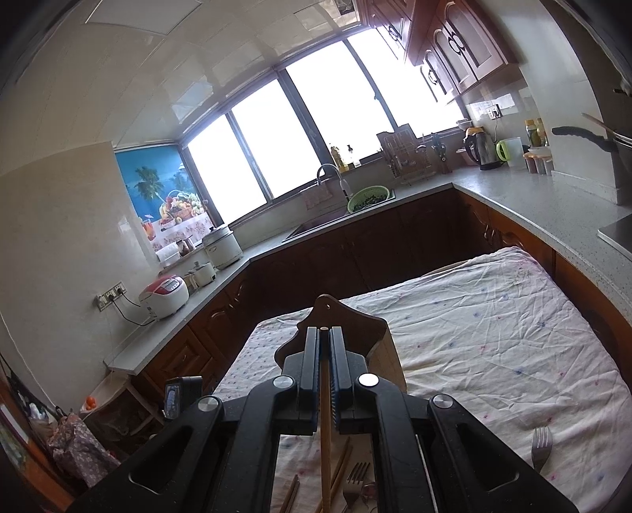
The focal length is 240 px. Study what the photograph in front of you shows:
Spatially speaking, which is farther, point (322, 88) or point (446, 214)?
point (322, 88)

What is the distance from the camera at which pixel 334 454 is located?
0.265m

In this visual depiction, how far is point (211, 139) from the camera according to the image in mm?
2095

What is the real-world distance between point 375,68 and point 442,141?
89.1cm

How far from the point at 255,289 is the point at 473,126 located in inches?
85.72

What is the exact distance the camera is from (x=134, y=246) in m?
1.379

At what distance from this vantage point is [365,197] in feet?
5.328

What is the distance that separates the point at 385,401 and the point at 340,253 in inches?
57.09

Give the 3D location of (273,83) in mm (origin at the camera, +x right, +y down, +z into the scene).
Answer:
(-440, -1753, 1738)

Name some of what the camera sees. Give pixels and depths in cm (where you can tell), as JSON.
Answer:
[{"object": "wooden chopstick", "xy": [325, 434], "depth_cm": 9.8}, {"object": "kettle", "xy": [480, 150], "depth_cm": 104.9}, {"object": "green colander", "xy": [369, 197]}]

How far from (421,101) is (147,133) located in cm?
244.1

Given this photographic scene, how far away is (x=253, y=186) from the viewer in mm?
2239

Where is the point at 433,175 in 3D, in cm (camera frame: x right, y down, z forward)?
(77.5, -65.5, 145.6)

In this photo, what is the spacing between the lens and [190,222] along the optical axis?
2110mm

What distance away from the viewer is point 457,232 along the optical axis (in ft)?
4.049

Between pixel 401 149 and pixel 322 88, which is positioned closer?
pixel 401 149

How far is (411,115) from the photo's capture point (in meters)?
1.612

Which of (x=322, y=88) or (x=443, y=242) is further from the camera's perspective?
(x=322, y=88)
